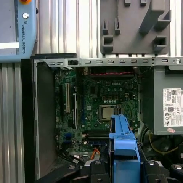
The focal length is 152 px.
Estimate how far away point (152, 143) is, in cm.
45.4
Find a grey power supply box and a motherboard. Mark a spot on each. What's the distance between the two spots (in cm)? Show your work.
Grey power supply box: at (173, 103), depth ≈ 30.4 cm
Motherboard: at (101, 95), depth ≈ 44.5 cm
Difference in the image plane ≈ 15.5 cm
Depth difference = 44.5 − 30.4 = 14.1 cm
Straight-line distance = √(difference in the image plane² + depth difference²) = √(15.5² + 14.1²) = 21.0 cm
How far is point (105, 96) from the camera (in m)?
0.441
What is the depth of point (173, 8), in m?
0.455
